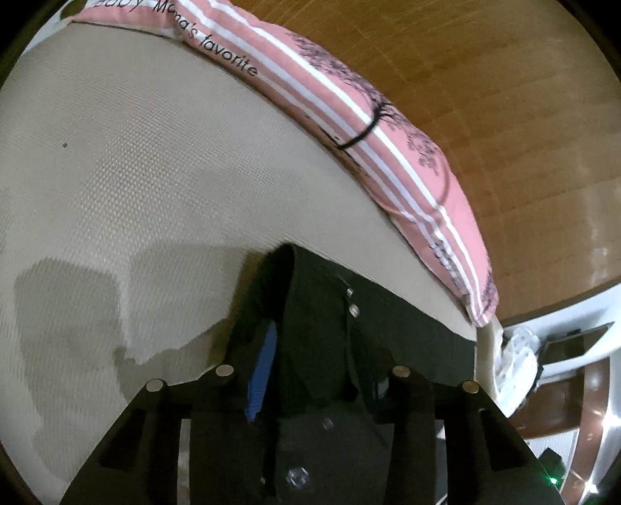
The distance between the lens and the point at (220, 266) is 14.8 centimeters.
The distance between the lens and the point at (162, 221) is 12.6 centimeters.
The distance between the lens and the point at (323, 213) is 22.7 centimeters.
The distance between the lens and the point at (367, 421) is 18.4 centimeters.
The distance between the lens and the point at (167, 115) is 13.4 centimeters.
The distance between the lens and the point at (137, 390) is 9.2 centimeters.
